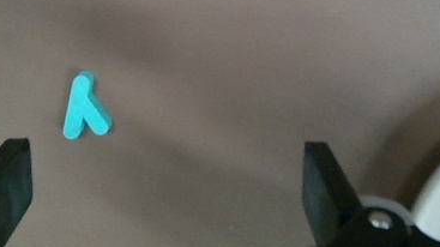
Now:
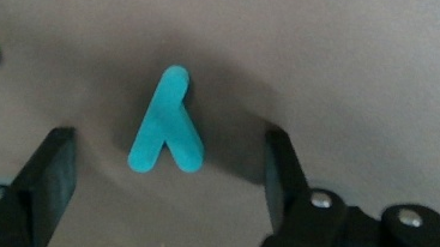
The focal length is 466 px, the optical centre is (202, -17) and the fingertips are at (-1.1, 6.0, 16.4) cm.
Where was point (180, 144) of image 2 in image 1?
[93, 118]
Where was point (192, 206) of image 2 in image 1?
[110, 156]
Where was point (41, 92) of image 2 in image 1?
[6, 99]
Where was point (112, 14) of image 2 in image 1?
[41, 44]
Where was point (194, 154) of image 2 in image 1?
[103, 122]
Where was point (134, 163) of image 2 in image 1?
[67, 134]
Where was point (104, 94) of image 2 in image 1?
[46, 93]
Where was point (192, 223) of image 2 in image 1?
[113, 167]
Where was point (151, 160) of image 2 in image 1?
[77, 131]
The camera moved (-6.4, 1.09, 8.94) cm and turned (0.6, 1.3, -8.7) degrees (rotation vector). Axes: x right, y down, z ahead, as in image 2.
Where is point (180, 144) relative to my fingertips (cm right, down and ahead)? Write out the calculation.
Match in image 1: (93, 118)
Lens distortion: small
Corrected for the turn = (93, 118) rotated by (-0.6, -1.3, 8.7) degrees = (62, 105)
Disparity in x = 62 - 180 = -118 px
Pixels from centre = 62 - 202 = -140 px
Depth = (focal length · move right - pixels from centre · move ahead) / disparity = (466 · (-6.4) - (-140) · 8.94) / (-118) = (-2982.4 - (-1251.6)) / (-118) = -1730.8 / (-118) = 14.7 cm
Right of the camera = (x - centre x) · depth / focal length = (180 - 202) · 14.7 / 466 = -0.7 cm
Down from the camera = (y - centre y) · depth / focal length = (144 - (-17)) · 14.7 / 466 = 5.1 cm
Offset = (right, down, depth) - fingertips = (-0.7, 5.1, 14.7) - (-1.1, 6.0, 16.4) = (0.4, -0.9, -1.7) cm
Would closing now pinch that exact spot? maybe
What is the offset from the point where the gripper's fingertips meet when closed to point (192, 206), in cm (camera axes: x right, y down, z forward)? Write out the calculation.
Match in image 1: (110, 156)
Lens distortion: small
Corrected for the turn = (110, 156) rotated by (-0.6, -1.3, 8.7) degrees = (73, 146)
Disparity in x = 73 - 192 = -119 px
Pixels from centre = 73 - 202 = -129 px
Depth = (focal length · move right - pixels from centre · move ahead) / disparity = (466 · (-6.4) - (-129) · 8.94) / (-119) = (-2982.4 - (-1153.26)) / (-119) = -1829.14 / (-119) = 15.4 cm
Right of the camera = (x - centre x) · depth / focal length = (192 - 202) · 15.4 / 466 = -0.3 cm
Down from the camera = (y - centre y) · depth / focal length = (206 - (-17)) · 15.4 / 466 = 7.4 cm
Offset = (right, down, depth) - fingertips = (-0.3, 7.4, 15.4) - (-1.1, 6.0, 16.4) = (0.8, 1.4, -1.0) cm
Would closing now pinch that exact spot? maybe
